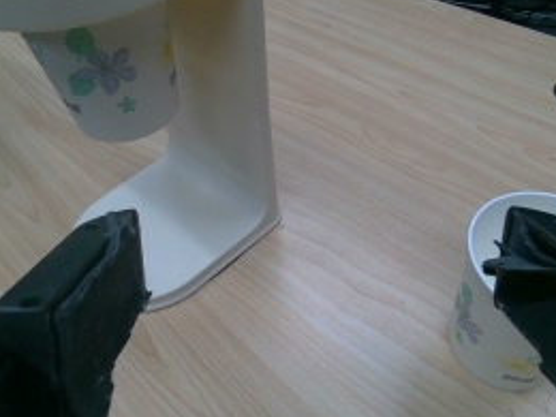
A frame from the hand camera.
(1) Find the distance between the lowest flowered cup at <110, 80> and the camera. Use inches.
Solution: Around 7.7 in
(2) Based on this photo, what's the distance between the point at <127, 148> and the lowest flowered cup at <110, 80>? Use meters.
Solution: Around 0.185 m
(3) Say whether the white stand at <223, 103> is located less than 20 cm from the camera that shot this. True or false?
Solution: False
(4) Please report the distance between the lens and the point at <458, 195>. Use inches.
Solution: Around 12.8 in
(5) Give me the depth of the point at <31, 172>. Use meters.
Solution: Around 0.360 m
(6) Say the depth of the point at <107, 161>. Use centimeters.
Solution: Around 36.3 cm
